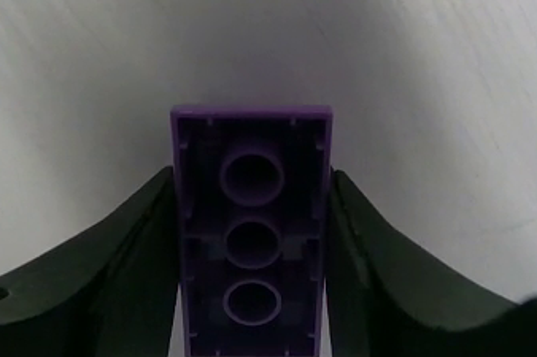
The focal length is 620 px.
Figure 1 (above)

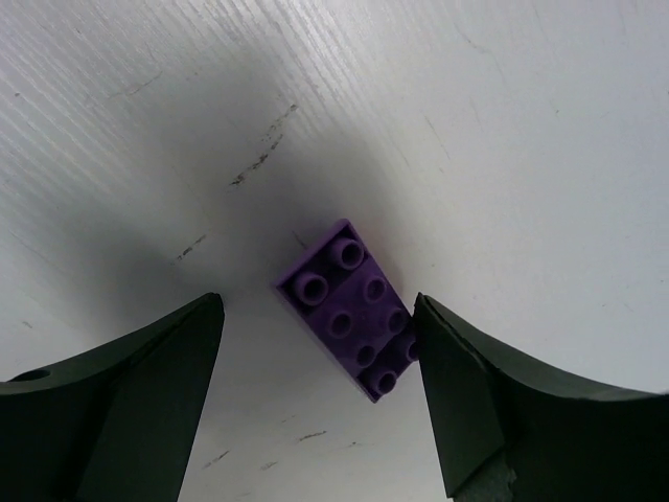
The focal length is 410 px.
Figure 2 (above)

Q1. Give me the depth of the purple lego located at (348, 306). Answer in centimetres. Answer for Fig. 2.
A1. 14.0 cm

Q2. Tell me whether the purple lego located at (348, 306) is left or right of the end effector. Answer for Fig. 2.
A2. right

